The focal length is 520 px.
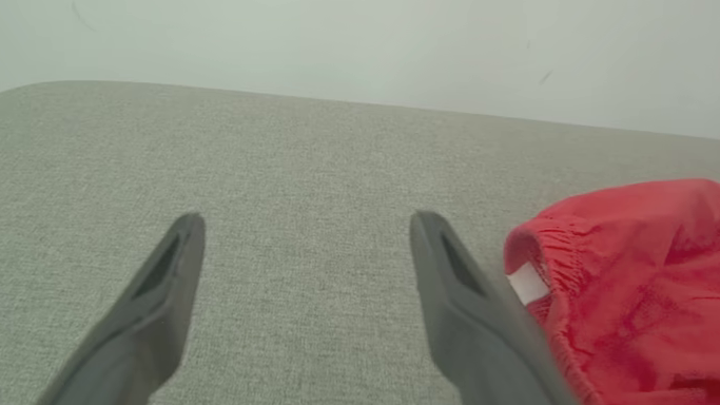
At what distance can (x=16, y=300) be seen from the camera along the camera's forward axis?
0.750 ft

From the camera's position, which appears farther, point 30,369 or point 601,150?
point 601,150

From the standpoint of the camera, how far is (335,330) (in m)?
0.24

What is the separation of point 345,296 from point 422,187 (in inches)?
4.65

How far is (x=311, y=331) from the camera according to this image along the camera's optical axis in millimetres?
236

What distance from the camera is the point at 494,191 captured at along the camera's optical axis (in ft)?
1.17

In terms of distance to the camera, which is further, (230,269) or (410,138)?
(410,138)

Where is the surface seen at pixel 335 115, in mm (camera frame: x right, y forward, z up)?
(-21, 448, 76)

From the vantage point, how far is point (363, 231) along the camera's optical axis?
0.984 feet

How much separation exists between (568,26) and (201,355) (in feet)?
2.01

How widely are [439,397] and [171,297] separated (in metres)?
0.17

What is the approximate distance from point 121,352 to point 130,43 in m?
0.65

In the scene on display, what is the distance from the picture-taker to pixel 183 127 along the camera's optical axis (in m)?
0.40

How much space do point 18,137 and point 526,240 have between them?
0.36 metres

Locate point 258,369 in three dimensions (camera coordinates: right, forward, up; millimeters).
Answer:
(-44, 218, -73)

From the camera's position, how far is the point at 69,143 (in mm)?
355

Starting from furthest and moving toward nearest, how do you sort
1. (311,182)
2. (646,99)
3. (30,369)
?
(646,99), (311,182), (30,369)

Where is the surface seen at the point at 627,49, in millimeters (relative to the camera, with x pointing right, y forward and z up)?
(333, 675, 192)

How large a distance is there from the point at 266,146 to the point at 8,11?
1.549 feet

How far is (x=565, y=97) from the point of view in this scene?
701 millimetres

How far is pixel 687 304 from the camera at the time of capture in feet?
0.81

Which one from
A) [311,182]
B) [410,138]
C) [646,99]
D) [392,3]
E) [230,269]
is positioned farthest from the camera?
[646,99]
